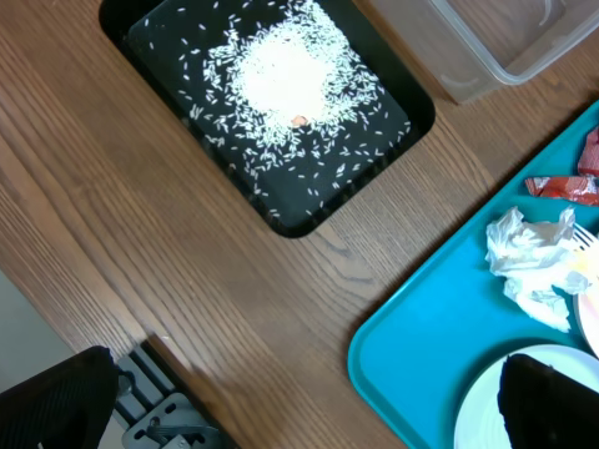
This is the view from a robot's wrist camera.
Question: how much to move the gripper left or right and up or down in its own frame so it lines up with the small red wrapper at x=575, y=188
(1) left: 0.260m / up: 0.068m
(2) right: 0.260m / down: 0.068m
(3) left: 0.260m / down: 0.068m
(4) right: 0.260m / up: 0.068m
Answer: (2)

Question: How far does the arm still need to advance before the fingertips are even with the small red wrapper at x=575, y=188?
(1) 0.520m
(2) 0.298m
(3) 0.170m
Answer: (2)

